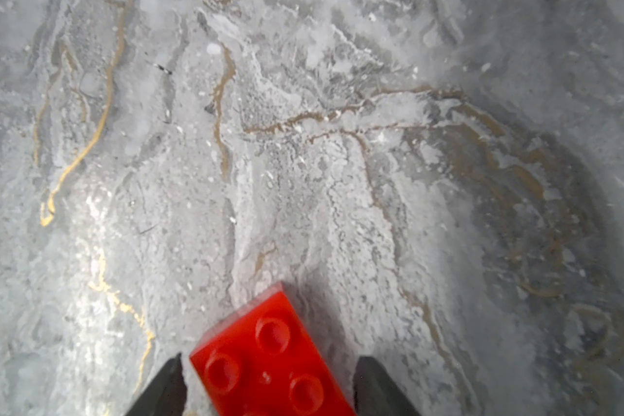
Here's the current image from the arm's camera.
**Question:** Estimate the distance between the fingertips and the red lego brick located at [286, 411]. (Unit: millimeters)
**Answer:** 11 millimeters

